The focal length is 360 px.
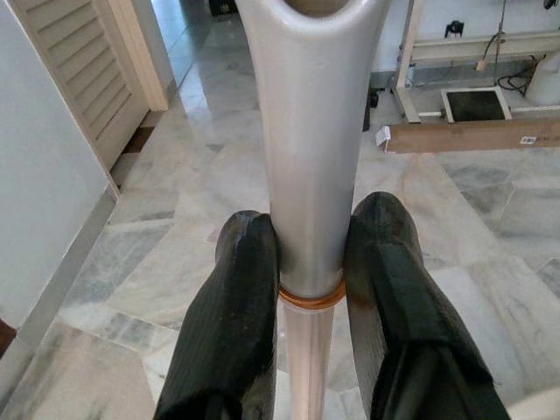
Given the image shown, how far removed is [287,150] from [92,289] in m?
1.132

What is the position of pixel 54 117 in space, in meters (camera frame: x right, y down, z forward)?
(-0.649, -0.258, 1.005)

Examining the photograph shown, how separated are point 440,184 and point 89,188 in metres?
1.167

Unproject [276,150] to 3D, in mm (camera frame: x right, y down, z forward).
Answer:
(-1, -12, 73)

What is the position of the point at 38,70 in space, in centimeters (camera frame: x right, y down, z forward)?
(-65.8, -37.2, 95.5)

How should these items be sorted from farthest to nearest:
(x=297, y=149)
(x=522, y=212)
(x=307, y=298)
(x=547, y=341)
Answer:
(x=522, y=212), (x=547, y=341), (x=307, y=298), (x=297, y=149)

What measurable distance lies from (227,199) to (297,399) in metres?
1.108

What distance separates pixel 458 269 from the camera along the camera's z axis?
3.163ft

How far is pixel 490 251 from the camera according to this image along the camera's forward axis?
39.22 inches

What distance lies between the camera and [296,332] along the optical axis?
120 millimetres

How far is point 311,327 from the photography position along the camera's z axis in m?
0.117

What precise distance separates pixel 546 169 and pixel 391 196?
55.17 inches

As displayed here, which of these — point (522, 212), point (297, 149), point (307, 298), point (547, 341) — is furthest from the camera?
point (522, 212)

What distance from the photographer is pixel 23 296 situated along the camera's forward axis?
2.862 ft

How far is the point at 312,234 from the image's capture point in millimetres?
87

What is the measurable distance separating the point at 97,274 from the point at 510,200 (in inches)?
51.50

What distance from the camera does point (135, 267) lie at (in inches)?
42.21

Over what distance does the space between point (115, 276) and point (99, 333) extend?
184 mm

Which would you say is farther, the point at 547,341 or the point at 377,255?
the point at 547,341

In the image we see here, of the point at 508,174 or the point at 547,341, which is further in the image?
the point at 508,174

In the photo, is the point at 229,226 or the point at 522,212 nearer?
the point at 229,226

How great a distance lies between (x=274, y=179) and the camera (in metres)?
0.079

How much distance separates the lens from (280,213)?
3.51 inches
